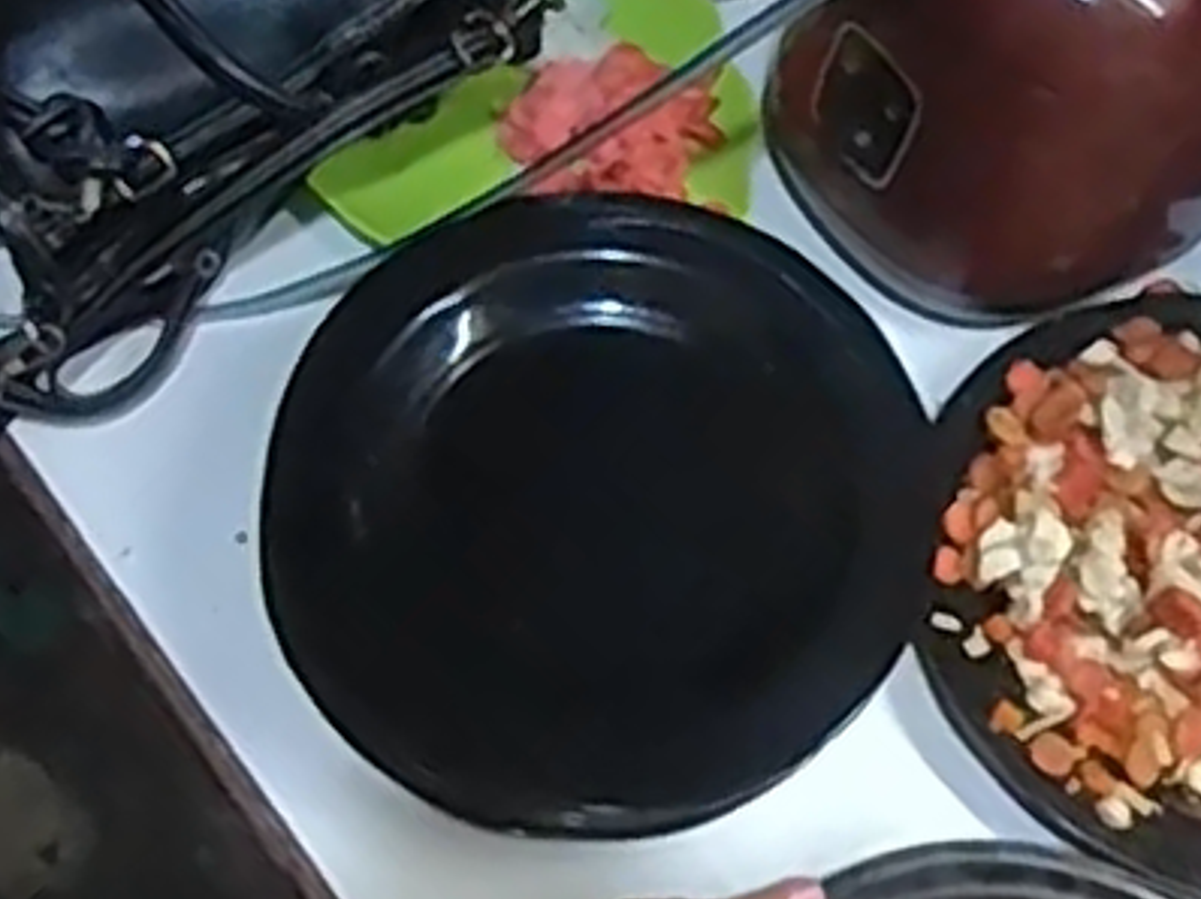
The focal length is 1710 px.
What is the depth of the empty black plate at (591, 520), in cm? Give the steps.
Edges: (258, 515), (920, 515)
Actual span ≈ 23.3 cm
Apparent span = 920 − 258 = 662 px
Distance = focal length × actual span / apparent span = 1710 × 23.3 / 662 = 60.2 cm
